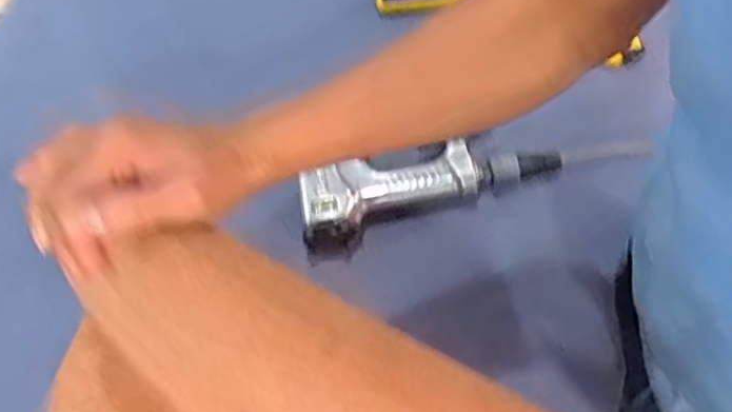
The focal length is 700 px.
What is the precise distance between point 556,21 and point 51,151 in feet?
0.978

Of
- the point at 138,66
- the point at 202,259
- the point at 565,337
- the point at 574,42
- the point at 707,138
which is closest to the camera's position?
the point at 707,138

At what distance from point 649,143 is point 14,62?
0.735 metres

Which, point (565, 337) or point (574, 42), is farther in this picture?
point (565, 337)

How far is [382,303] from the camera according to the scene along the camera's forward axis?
661 mm

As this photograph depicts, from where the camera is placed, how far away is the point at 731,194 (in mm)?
315

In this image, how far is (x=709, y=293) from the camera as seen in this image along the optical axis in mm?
373

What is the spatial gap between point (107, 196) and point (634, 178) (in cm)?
48.8

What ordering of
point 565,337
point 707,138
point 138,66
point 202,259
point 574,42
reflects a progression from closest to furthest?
point 707,138 < point 202,259 < point 574,42 < point 565,337 < point 138,66

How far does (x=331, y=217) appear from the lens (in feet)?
2.123

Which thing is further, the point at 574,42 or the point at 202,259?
the point at 574,42

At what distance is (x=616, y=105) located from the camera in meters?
0.673

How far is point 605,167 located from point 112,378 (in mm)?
470

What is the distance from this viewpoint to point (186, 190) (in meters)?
0.389

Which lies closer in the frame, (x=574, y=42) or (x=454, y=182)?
(x=574, y=42)

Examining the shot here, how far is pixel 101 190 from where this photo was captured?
0.373m

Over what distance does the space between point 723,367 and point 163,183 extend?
0.330 m

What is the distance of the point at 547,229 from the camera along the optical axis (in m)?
0.667

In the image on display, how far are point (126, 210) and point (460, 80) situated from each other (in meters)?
0.203

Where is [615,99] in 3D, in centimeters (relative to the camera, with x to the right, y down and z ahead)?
(24.8, -10.6, 67.4)

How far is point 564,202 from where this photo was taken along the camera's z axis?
2.203 feet

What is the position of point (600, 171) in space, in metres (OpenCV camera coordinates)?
(0.231, -0.034, 0.670)

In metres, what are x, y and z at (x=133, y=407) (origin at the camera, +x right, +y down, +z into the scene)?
(-0.162, 0.142, 0.512)
